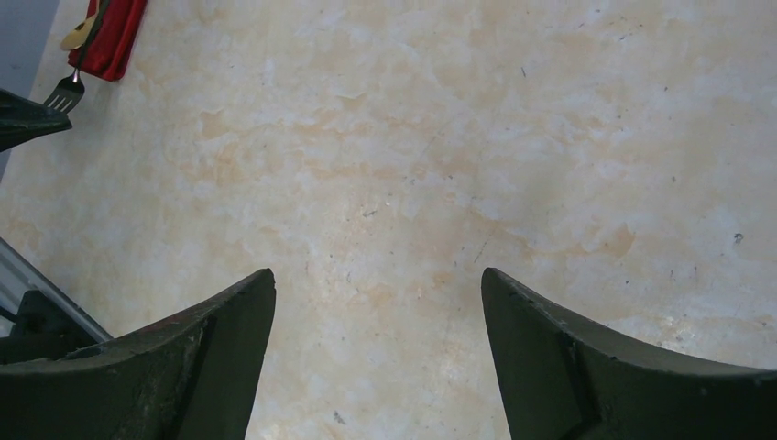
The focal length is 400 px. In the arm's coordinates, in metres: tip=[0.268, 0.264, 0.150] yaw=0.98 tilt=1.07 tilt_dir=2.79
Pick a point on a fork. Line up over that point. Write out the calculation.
Fork: at (66, 95)
Where the gripper would land: (459, 280)
Gap right in the picture ≈ -0.394 m
Gap up in the picture ≈ 0.187 m
Picture right, in the arm's axes = (cos(yaw), sin(yaw)) = (cos(0.98), sin(0.98)) = (0.557, 0.830)
Picture up, in the arm's axes = (-sin(yaw), cos(yaw)) = (-0.830, 0.557)
Move = gap right × picture right + gap up × picture up = -0.394 × (0.557, 0.830) + 0.187 × (-0.830, 0.557) = (-0.375, -0.223) m
Target = tip + move = (0.268, 0.264) + (-0.375, -0.223) = (-0.107, 0.041) m
Length of the move = √((-0.375)² + (-0.223)²) = 0.436 m
Lined up before the move (within 0.02 m)? 0.436 ≥ 0.02, so no
